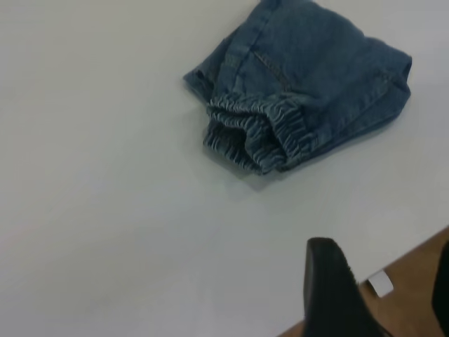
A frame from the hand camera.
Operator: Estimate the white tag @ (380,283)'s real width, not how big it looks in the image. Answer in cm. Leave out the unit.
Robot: 2.2
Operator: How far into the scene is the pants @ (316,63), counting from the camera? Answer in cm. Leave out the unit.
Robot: 55.2
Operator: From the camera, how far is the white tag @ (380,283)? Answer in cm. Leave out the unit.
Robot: 47.2
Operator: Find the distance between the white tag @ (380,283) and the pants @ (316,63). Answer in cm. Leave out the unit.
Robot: 27.8
